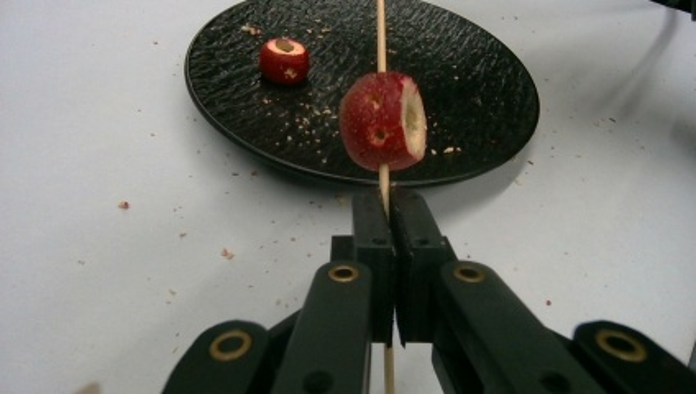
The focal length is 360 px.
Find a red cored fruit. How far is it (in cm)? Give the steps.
Position in the image: (383, 112)
Edges: (383, 73), (383, 163)
Size in the image = 163 - 73 = 90 px
Physical size ~ 2.2 cm
Depth = focal length * physical size / size in the image = 360 * 2.2 / 90 = 8.8 cm
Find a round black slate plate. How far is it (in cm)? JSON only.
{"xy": [279, 119], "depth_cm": 18.5}
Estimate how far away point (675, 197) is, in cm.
19.7
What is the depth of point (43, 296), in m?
0.13
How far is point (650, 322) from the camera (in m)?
0.15
